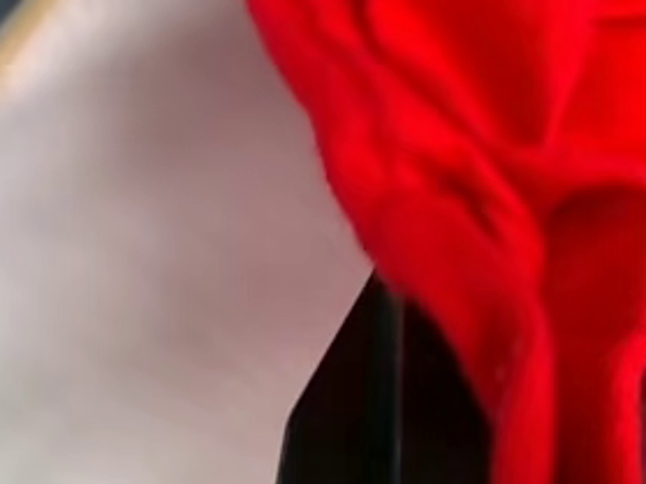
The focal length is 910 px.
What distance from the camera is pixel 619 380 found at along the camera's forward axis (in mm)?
63

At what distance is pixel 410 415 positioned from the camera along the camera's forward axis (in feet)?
0.210

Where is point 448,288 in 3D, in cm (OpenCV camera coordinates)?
(0.9, 0.3, 6.6)

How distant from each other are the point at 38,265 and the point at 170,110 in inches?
1.33

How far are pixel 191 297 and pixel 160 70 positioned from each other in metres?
0.042

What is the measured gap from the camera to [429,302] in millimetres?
66

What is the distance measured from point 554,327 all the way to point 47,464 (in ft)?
0.271

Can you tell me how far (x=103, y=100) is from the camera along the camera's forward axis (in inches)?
5.97

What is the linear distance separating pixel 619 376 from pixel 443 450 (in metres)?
0.013

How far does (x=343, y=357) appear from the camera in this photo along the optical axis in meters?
0.068

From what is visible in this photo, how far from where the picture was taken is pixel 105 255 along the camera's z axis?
0.459ft

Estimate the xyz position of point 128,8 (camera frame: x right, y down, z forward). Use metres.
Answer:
(-0.034, -0.041, 0.162)

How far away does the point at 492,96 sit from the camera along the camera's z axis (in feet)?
0.242

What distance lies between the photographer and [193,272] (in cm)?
14.1

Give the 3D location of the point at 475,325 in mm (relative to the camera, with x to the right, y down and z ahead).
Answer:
(11, 6, 65)

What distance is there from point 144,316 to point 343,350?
0.242ft

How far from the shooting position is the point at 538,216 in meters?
0.068
